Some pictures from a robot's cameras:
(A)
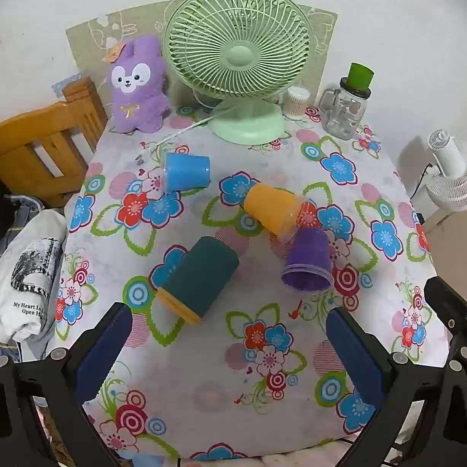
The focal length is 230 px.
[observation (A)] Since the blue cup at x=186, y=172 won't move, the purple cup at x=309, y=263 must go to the left in the image to meet it.
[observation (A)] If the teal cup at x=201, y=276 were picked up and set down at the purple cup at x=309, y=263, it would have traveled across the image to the right.
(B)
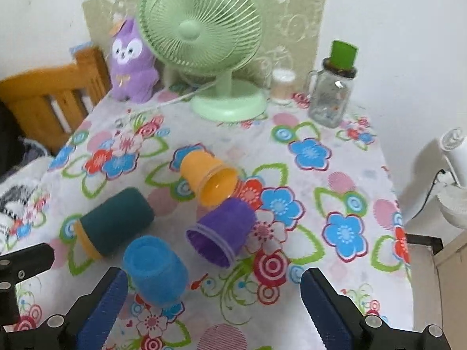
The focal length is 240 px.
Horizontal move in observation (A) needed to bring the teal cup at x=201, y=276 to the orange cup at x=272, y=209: right.
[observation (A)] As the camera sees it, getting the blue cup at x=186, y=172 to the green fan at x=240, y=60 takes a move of 83 mm right, 139 mm up and 107 mm back.
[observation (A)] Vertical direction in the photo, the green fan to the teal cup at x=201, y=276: down.
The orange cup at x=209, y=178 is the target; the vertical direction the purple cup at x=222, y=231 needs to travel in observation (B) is up.
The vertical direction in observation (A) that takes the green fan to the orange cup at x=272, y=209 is down.
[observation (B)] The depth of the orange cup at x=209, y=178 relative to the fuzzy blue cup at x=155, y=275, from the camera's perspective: farther.
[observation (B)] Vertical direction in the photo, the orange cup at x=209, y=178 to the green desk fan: up.
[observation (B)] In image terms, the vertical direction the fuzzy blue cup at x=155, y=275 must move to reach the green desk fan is up.
